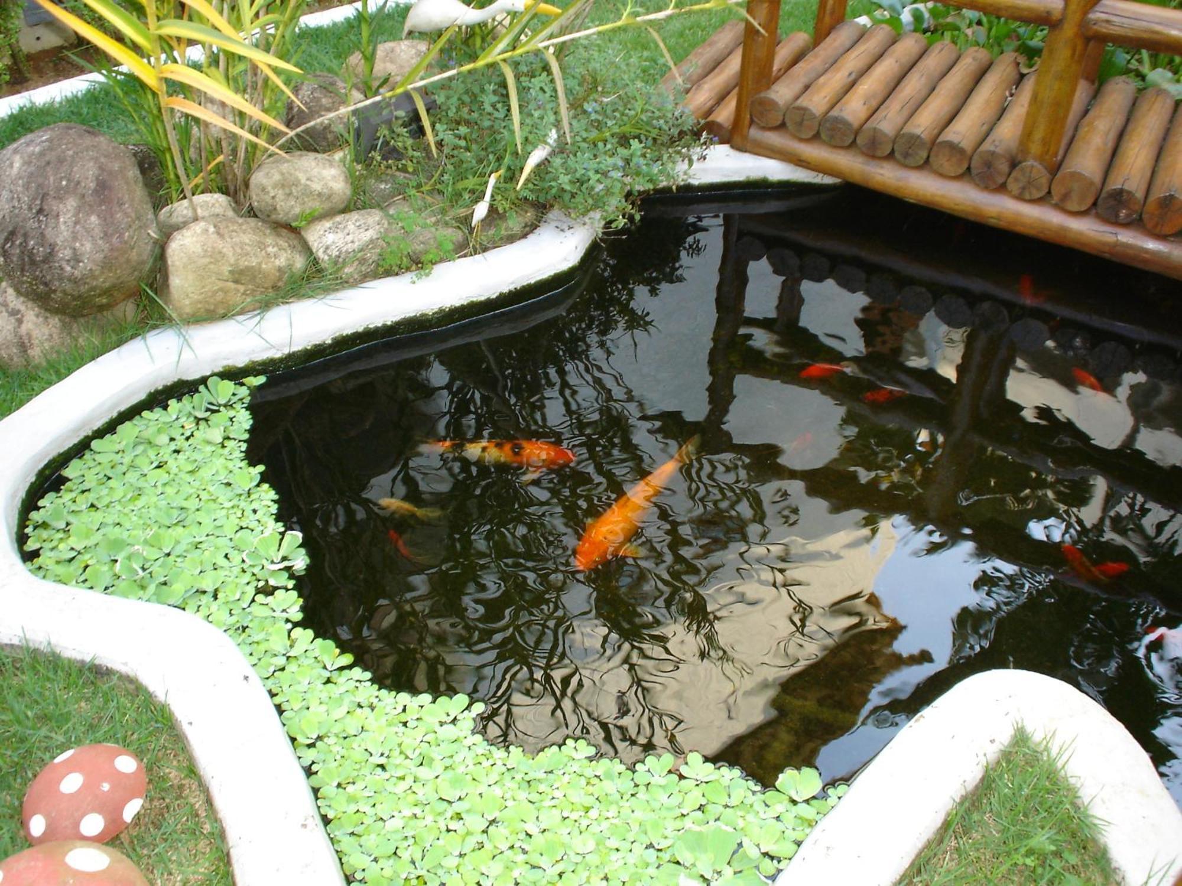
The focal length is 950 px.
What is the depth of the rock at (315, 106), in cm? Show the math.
Edges: (318, 74), (318, 151)
Actual size ≈ 36.4 cm
Apparent size = 151 - 74 = 77 px
Depth = focal length * actual size / apparent size = 950 * 36.4 / 77 = 449.1 cm
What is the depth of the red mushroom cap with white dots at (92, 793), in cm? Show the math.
Edges: (24, 795), (145, 795)
Actual size ≈ 26.8 cm
Apparent size = 145 - 24 = 121 px
Depth = focal length * actual size / apparent size = 950 * 26.8 / 121 = 210.4 cm
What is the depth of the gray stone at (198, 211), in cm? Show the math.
Edges: (157, 224), (233, 201)
Actual size ≈ 32.8 cm
Apparent size = sqrt((233 - 157)^2 + (224 - 201)^2) = 79 px
Depth = focal length * actual size / apparent size = 950 * 32.8 / 79 = 394.4 cm
